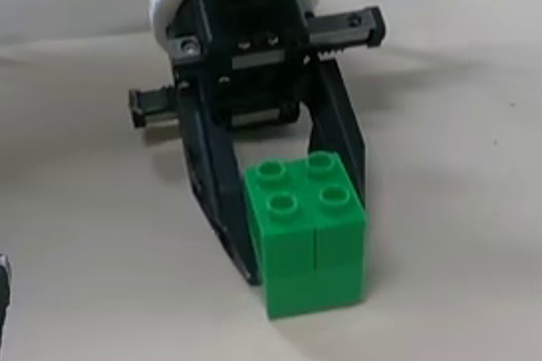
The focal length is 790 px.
- open gripper how much for the block near 308,223 in inches? Digits only.
= 1.3
- How far is the block near 308,223 from where the picture was taken in inches? Digits only.
= 8.6
